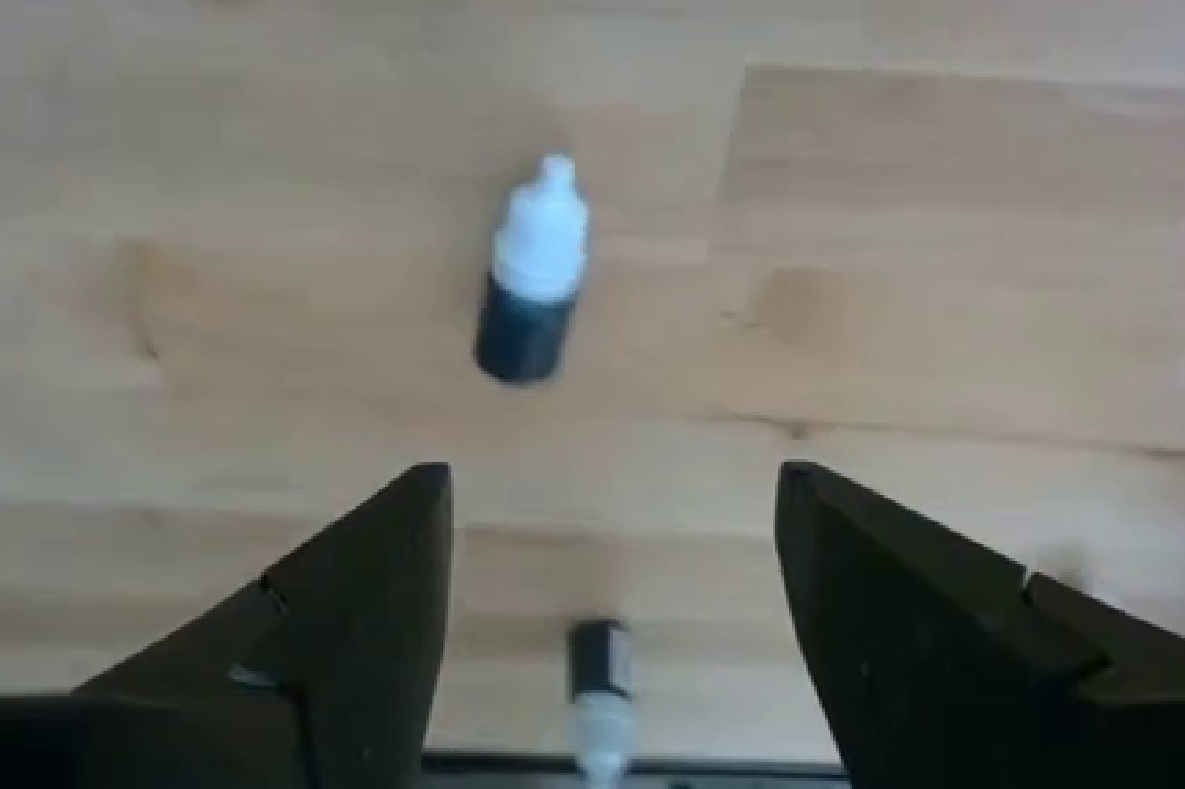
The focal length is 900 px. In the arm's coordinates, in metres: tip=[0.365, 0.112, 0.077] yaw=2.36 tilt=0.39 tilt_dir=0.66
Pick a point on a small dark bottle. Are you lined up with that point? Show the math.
Small dark bottle: at (537, 254)
Where the gripper would land: (629, 157)
Error right in the image ≈ -0.017 m
Error up in the image ≈ -0.011 m
Image right, in the arm's axes = (cos(yaw), sin(yaw)) = (cos(2.36), sin(2.36)) = (-0.710, 0.704)
Image up, in the arm's axes = (-sin(yaw), cos(yaw)) = (-0.704, -0.710)
Move = error right * image right + error up * image up = -0.017 * (-0.710, 0.704) + (-0.011) * (-0.704, -0.710) = (0.020, -0.004) m
New position = tip + move = (0.365, 0.112) + (0.020, -0.004) = (0.385, 0.108) m
Length of the move = sqrt(0.020^2 + (-0.004)^2) = 0.02040 m
Lined up (within 0.02 m)? 0.02040 >= 0.02, so no
